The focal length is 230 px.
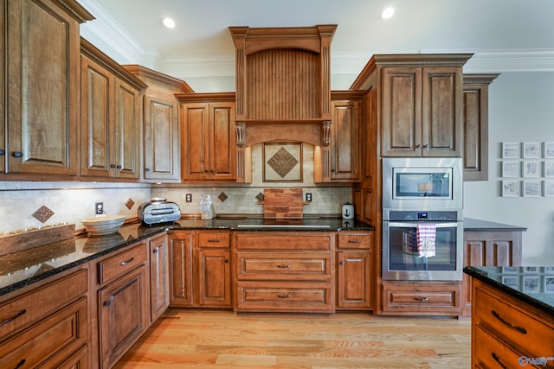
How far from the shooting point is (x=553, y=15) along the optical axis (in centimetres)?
244

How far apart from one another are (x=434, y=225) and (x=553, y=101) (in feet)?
8.62

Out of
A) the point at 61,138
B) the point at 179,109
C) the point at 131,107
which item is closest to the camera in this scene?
the point at 61,138

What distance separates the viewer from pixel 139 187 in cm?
293

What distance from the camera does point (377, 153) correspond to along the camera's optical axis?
2338mm

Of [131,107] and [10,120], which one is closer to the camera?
[10,120]

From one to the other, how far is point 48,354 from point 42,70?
155 cm

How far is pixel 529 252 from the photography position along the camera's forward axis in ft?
9.91

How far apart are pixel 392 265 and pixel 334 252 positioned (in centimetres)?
57

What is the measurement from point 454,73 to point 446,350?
2.52m

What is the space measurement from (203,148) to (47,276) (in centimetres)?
188

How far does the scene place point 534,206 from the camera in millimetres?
3021

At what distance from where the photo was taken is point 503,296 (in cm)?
101

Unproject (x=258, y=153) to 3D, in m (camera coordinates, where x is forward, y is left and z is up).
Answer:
(3.10, 0.25, 0.41)

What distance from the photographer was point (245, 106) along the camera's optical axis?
2.61m

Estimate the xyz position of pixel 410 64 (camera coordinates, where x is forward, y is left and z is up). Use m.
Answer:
(2.28, -1.30, 1.17)

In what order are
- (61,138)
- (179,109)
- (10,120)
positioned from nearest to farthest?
(10,120), (61,138), (179,109)

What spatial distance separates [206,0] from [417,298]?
11.5 feet

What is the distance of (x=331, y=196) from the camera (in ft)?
10.1

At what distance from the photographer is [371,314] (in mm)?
2430

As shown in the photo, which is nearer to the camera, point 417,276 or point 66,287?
point 66,287

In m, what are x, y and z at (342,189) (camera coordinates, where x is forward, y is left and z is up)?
(3.05, -0.85, -0.07)

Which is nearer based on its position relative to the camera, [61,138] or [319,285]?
[61,138]
